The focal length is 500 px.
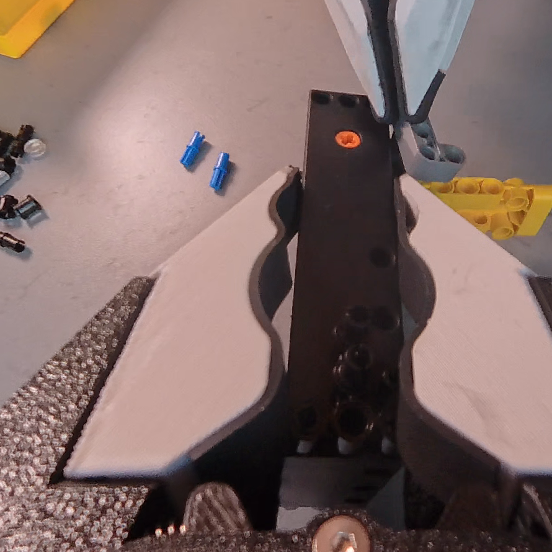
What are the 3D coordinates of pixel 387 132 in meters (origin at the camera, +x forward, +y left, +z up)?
(0.139, -0.033, 0.043)

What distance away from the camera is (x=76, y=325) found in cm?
20.1

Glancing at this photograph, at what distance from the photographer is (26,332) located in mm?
204

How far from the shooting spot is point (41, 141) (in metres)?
0.237

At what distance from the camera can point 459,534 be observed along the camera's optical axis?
0.176 ft

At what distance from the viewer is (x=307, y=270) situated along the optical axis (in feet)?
0.378

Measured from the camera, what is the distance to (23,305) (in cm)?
20.9

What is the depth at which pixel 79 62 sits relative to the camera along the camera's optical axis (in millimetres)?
257

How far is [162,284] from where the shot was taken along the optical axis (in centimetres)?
9.9

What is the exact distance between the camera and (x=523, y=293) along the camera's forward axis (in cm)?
8.6
